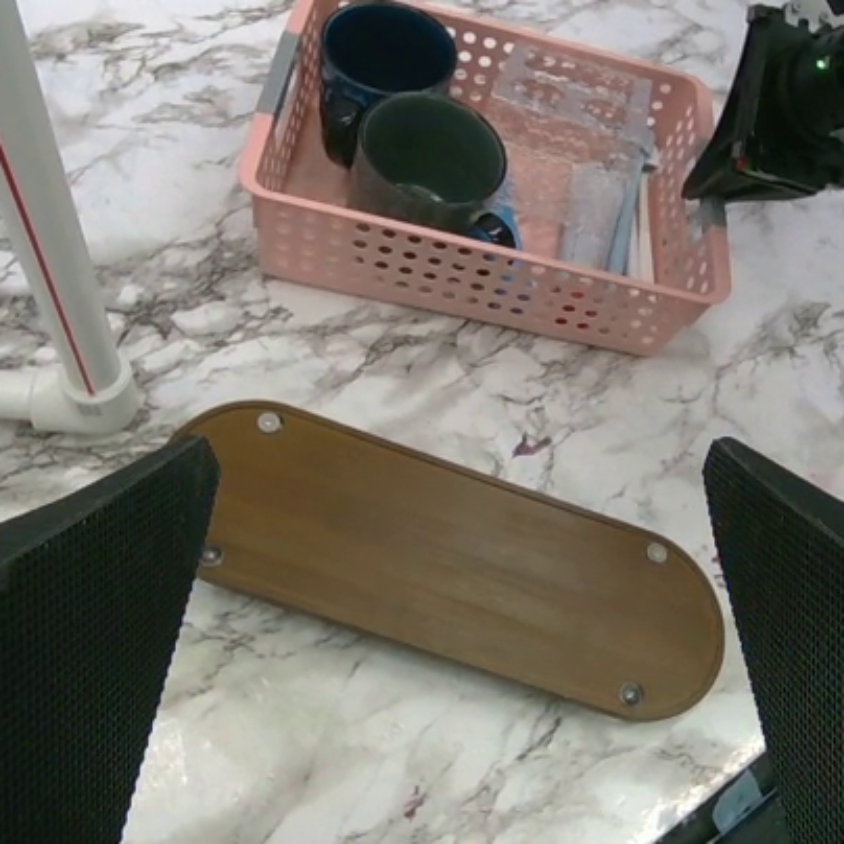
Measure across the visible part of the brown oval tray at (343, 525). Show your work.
Physical size: about 9.6 cm
Edge pixels: (418, 645), (475, 473)
Size in the image = sqrt((475 - 418)^2 + (645 - 473)^2) = 181 px
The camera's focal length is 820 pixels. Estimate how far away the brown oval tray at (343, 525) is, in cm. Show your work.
Depth = focal length * physical size / size in the image = 820 * 9.6 / 181 = 43.5 cm
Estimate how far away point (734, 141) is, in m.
0.476
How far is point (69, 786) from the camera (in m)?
0.099
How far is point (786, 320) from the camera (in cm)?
61.3
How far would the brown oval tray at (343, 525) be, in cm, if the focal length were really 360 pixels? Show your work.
Depth = focal length * physical size / size in the image = 360 * 9.6 / 181 = 19.1 cm
